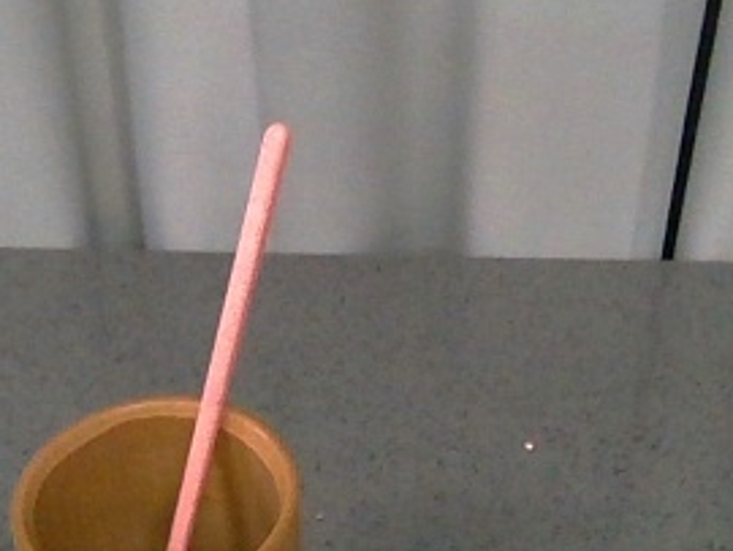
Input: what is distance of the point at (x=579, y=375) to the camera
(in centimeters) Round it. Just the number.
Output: 56
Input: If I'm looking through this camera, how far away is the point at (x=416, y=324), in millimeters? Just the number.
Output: 600
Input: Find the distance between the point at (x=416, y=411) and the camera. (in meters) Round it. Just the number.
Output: 0.54
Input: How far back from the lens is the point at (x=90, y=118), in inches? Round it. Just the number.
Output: 25
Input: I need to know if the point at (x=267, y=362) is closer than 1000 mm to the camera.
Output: Yes
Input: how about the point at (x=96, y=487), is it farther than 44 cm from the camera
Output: No
